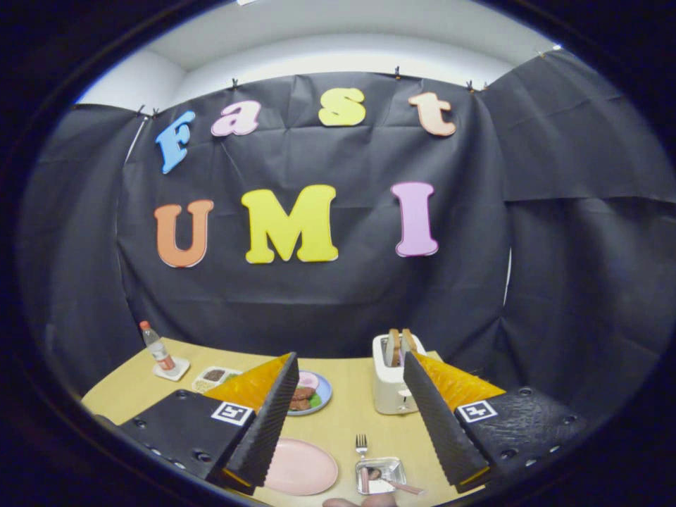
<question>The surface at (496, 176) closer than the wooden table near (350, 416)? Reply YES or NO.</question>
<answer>NO</answer>
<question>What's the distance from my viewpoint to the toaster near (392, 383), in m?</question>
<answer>0.368</answer>
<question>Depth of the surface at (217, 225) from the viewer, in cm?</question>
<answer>77.8</answer>
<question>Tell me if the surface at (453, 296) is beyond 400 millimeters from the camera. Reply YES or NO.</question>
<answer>YES</answer>
